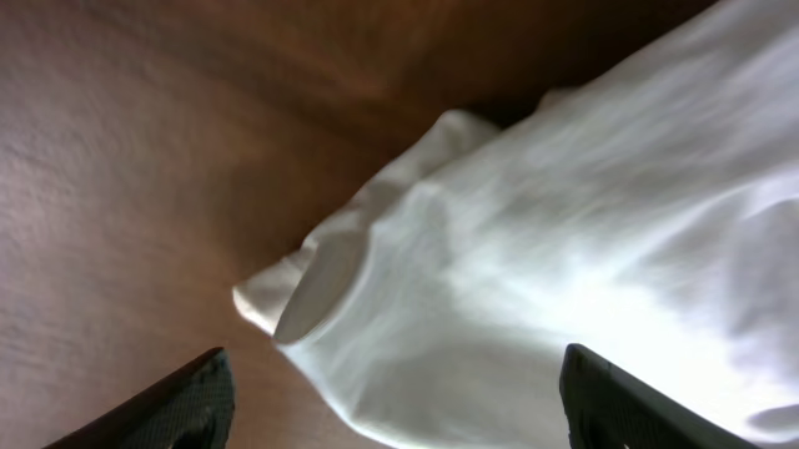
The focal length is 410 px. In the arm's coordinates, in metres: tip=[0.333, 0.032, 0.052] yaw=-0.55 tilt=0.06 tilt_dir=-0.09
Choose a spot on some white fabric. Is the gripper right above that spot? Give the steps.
White fabric: pixel (589, 228)
Going straight down, the gripper lands at: (390, 267)
Error right in the image ≈ 0.067 m
Error up in the image ≈ 0.014 m
Image right, in the arm's axes = (cos(yaw), sin(yaw)) = (cos(-0.55), sin(-0.55)) = (0.853, -0.523)
Image up, in the arm's axes = (-sin(yaw), cos(yaw)) = (0.523, 0.853)
Move = error right × image right + error up × image up = 0.067 × (0.853, -0.523) + 0.014 × (0.523, 0.853) = (0.064, -0.023) m
Target = tip + move = (0.333, 0.032) + (0.064, -0.023) = (0.397, 0.009) m
Distance to move = √(0.064² + (-0.023)²) = 0.068 m
Lined up (within 0.02 m)? 0.068 ≥ 0.02, so no
